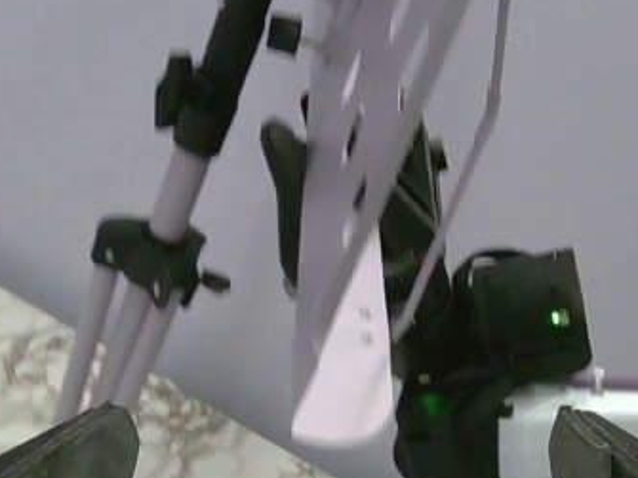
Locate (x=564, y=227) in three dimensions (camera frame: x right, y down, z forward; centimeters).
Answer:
(23.5, -1.1, 70.6)

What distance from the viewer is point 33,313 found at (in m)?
0.817

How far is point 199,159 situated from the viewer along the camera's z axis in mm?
377

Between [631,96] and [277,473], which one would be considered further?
[277,473]

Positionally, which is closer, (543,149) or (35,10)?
(543,149)

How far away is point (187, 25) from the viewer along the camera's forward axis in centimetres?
73.3

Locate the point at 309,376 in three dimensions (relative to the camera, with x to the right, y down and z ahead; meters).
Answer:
(-0.003, 0.040, 0.216)

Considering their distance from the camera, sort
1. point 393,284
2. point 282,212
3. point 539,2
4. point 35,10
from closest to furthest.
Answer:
point 282,212 < point 393,284 < point 539,2 < point 35,10

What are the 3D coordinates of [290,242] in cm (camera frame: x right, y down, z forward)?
(-1.2, 0.2, 33.0)

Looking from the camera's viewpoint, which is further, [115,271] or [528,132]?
[528,132]

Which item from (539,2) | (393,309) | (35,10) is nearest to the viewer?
(393,309)

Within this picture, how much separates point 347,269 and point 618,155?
1.814 feet

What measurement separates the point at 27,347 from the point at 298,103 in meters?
0.365

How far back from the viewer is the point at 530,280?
0.412 metres

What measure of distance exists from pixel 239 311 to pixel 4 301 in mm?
247

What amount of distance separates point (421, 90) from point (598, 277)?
1.933 ft

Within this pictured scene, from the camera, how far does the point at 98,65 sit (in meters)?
0.766

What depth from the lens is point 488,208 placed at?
71.8 cm

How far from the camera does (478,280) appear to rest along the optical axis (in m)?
0.420

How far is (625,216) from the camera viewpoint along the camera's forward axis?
27.15 inches

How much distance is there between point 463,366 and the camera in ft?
1.434

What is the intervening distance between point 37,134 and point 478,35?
0.455 meters

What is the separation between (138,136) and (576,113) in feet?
1.393
